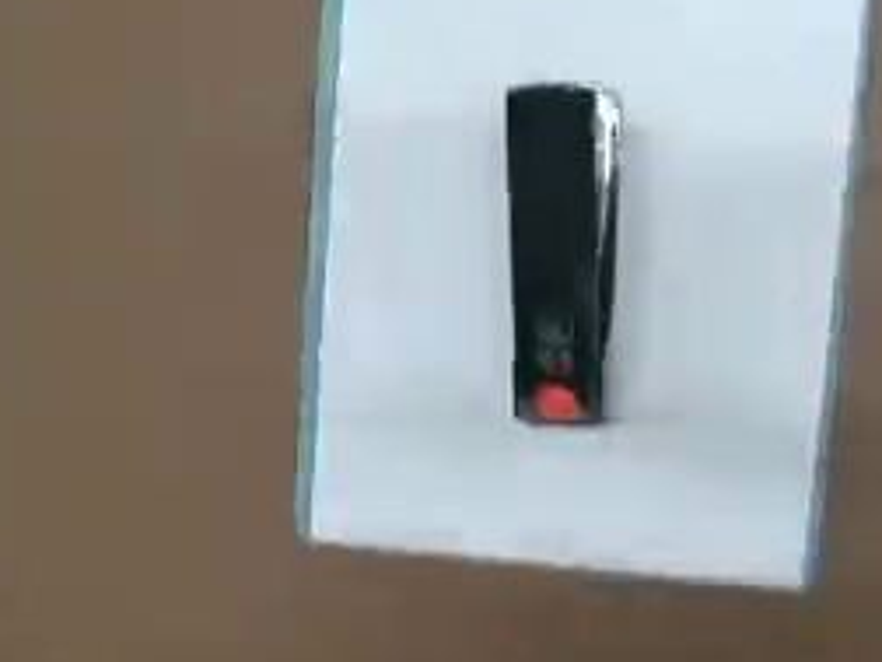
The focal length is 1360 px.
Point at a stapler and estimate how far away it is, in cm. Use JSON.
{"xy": [558, 250], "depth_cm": 51.0}
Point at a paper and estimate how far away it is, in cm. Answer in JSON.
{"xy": [432, 362], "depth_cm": 56.9}
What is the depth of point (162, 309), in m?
0.577
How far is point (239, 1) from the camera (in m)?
0.558
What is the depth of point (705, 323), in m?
0.557
